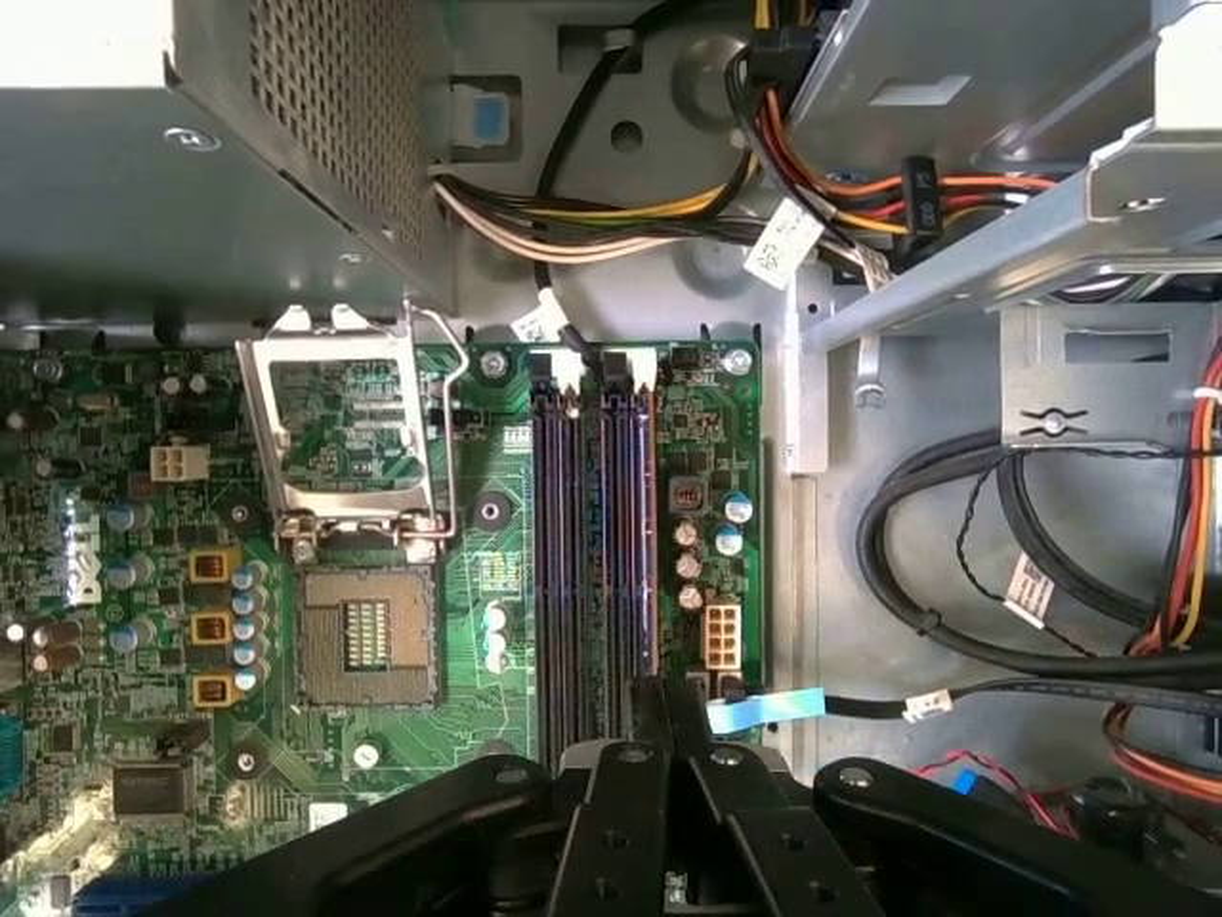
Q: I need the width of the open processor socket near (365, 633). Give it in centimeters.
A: 4.0 centimeters
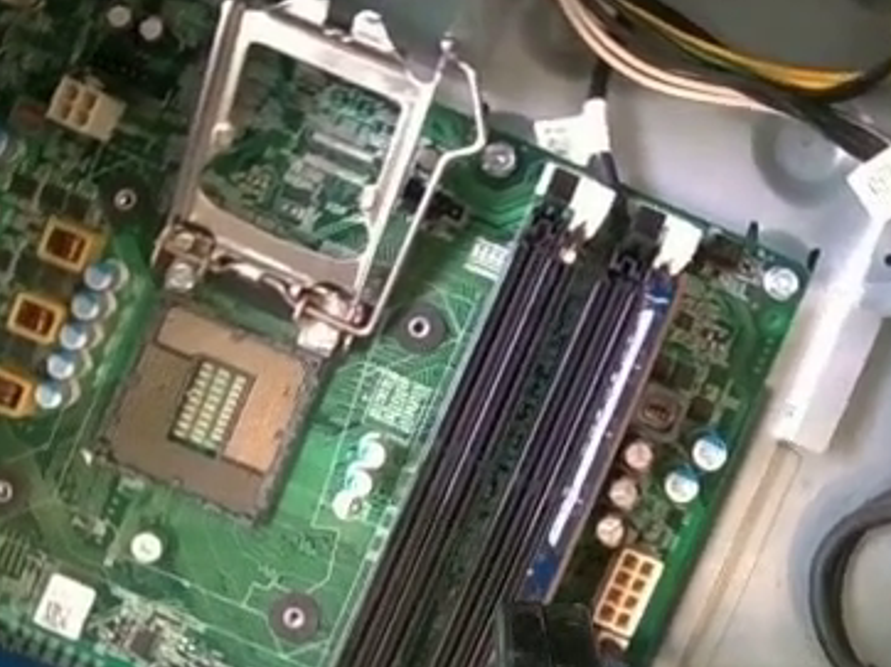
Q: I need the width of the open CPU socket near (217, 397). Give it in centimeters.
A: 4.0 centimeters
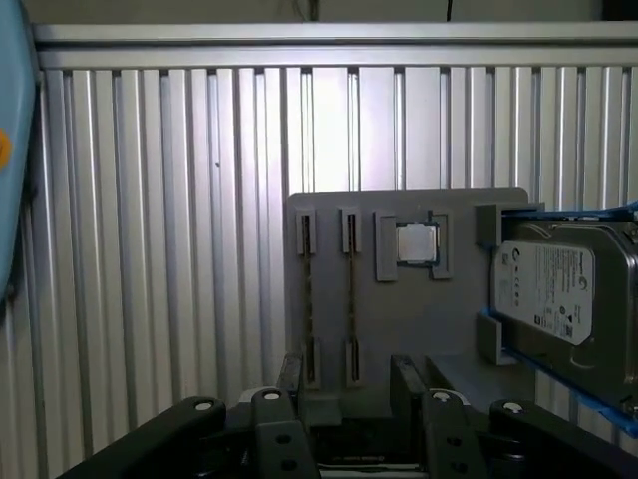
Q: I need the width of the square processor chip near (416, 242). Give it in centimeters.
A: 3.2 centimeters
